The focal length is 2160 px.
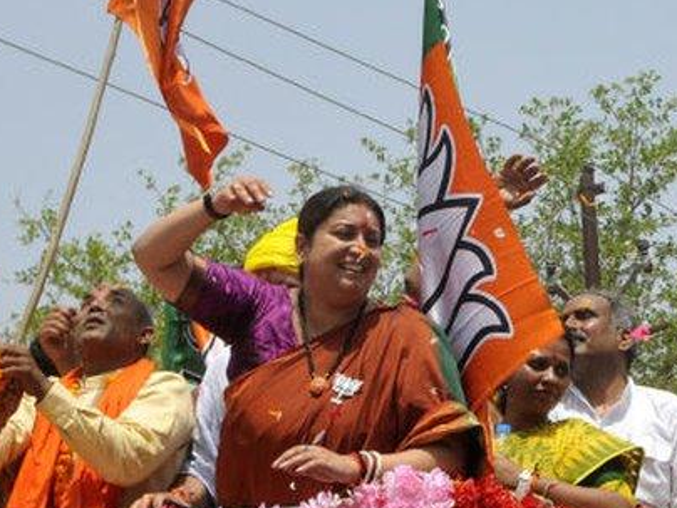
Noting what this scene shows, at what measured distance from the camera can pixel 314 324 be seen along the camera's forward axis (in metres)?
6.07

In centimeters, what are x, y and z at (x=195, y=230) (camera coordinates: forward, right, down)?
(614, -41, -7)

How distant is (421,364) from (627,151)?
18.4 meters

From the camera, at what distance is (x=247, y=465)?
5919 millimetres

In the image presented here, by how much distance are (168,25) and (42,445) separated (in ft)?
5.87

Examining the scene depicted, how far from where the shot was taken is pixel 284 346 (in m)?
6.22

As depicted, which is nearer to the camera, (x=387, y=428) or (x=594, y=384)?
(x=387, y=428)

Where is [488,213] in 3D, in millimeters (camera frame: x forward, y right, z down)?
(6472, 449, -121)

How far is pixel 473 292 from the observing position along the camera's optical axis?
6.37m

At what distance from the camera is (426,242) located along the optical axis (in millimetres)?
6600

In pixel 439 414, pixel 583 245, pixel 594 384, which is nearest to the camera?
pixel 439 414

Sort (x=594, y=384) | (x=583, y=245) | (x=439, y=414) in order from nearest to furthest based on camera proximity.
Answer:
(x=439, y=414) → (x=594, y=384) → (x=583, y=245)

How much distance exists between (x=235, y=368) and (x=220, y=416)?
15 centimetres

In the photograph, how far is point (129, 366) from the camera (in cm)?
717

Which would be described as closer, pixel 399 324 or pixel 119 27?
pixel 399 324

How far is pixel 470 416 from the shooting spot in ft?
18.9

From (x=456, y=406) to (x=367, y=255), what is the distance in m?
0.53

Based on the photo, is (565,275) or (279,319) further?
(565,275)

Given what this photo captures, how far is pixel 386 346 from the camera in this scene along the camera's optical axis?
19.4 feet

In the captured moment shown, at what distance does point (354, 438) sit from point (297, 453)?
1.34 ft

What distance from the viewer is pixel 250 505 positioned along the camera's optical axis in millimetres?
5939

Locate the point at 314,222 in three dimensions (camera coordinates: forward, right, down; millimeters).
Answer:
(6155, -69, -91)

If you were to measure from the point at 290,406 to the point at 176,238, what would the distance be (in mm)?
620
